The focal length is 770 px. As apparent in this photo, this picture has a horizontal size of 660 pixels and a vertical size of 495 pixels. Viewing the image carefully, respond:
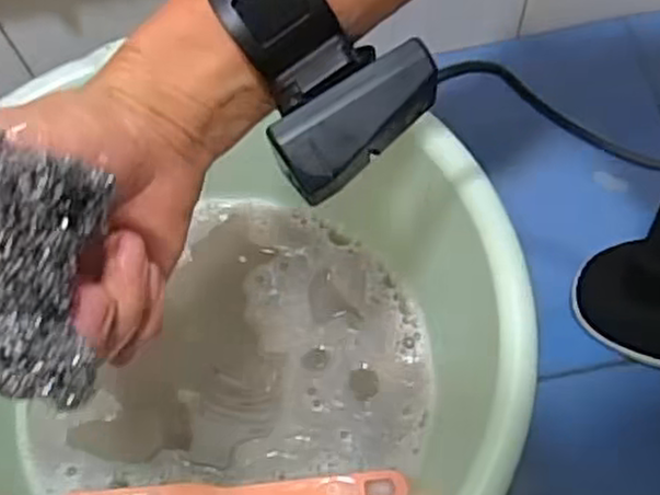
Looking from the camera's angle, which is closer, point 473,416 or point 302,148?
point 302,148

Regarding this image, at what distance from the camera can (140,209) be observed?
296mm

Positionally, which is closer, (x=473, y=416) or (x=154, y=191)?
(x=154, y=191)

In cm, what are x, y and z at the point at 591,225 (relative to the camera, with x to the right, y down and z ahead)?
(19.9, -1.7, 58.8)

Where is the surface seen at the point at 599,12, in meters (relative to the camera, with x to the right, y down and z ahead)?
(0.235, -0.204, 0.681)

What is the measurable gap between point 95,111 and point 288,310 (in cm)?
31.8

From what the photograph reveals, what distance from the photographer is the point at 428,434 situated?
525mm

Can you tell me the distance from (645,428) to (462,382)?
13.4 centimetres

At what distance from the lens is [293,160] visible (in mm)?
292

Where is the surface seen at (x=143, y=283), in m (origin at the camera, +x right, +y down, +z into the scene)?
(-0.067, 0.013, 0.277)

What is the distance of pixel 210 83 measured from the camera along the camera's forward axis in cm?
29.4

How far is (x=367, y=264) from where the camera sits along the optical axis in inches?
22.83

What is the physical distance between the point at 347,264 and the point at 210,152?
0.926 feet

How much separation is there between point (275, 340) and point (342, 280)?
2.64 inches

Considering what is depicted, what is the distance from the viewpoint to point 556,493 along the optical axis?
0.531 m

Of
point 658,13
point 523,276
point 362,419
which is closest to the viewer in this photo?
point 523,276

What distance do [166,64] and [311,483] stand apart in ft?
1.043

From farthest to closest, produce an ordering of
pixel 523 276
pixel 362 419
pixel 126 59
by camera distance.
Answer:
pixel 362 419 → pixel 523 276 → pixel 126 59

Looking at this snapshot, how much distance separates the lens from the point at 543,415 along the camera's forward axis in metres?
0.553

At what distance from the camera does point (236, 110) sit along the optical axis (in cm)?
30.7

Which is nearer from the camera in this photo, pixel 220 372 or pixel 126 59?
pixel 126 59

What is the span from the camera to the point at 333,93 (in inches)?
11.56
